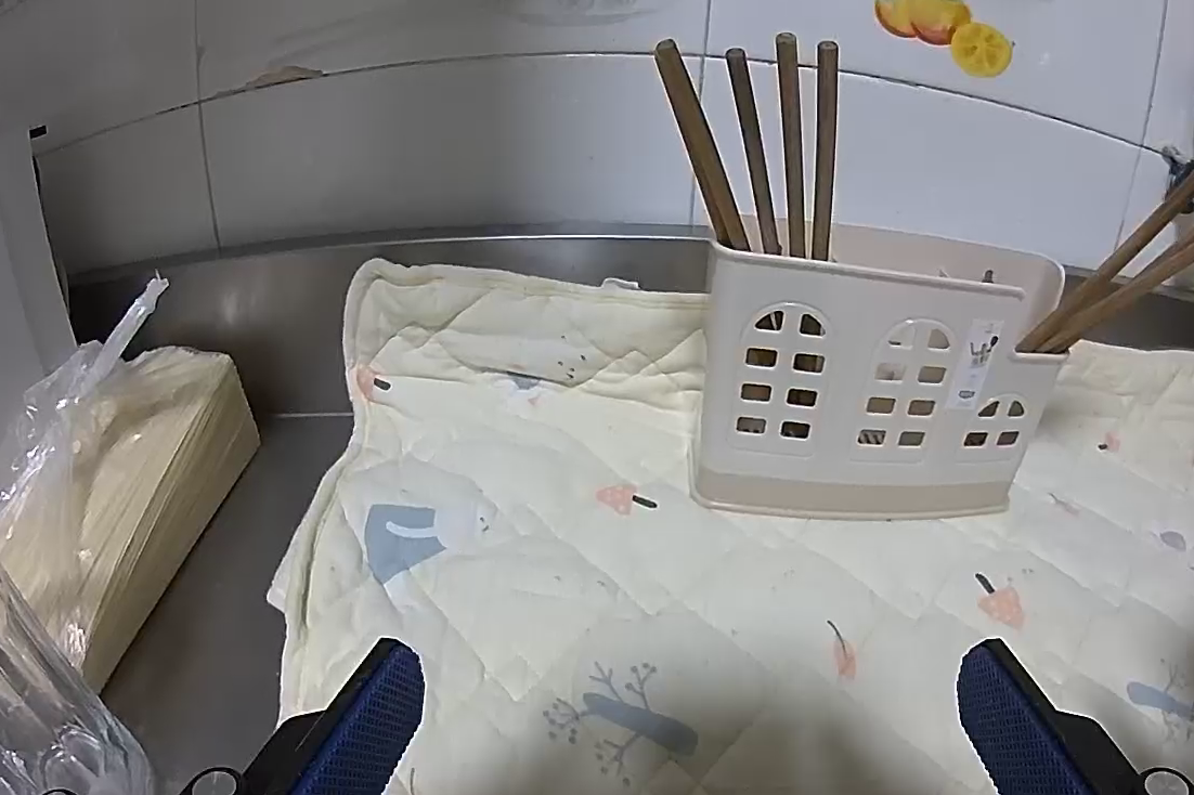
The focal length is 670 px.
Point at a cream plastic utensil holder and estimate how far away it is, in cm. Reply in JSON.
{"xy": [867, 386], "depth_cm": 30.9}
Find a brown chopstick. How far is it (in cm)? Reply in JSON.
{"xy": [698, 141], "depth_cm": 23.1}
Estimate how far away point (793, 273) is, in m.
0.28
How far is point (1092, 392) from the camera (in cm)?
44.5
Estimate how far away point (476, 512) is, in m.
0.33
